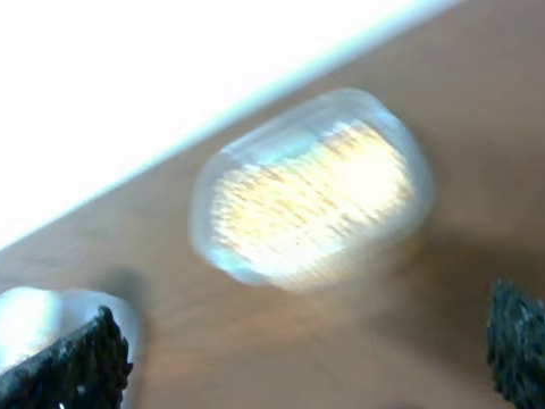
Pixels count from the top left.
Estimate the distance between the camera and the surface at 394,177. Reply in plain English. The surface at 394,177 sits about 10.0 inches away.
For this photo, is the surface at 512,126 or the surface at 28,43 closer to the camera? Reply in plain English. The nearer one is the surface at 512,126.
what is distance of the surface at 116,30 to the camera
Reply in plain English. The camera is 17.5 inches from the surface at 116,30.
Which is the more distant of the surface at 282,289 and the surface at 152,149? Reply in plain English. That would be the surface at 152,149.
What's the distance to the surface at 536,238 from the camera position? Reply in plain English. 9.0 inches, roughly.
